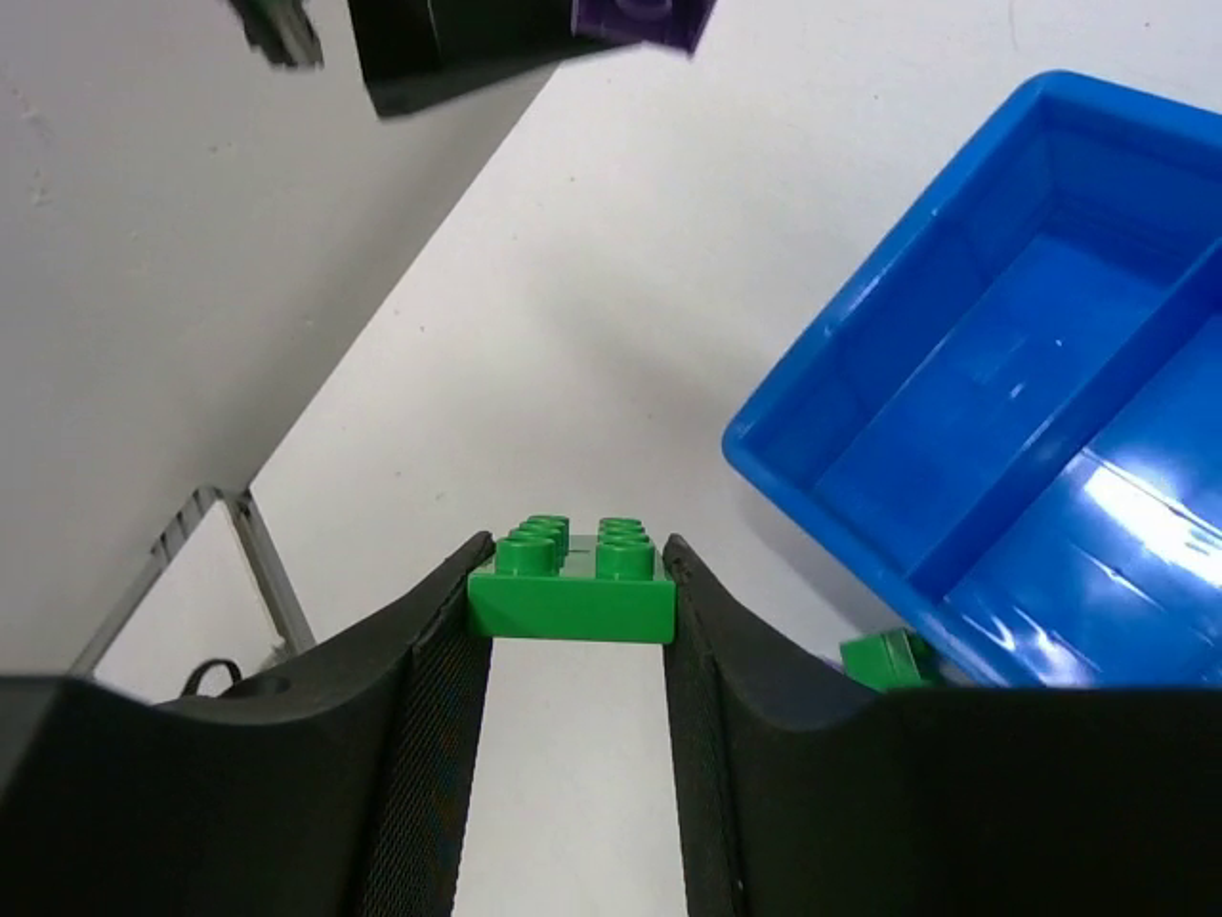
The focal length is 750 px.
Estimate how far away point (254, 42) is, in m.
0.172
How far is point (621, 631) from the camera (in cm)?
11.9
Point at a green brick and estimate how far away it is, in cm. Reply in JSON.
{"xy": [554, 583], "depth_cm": 11.7}
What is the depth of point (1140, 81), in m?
0.351
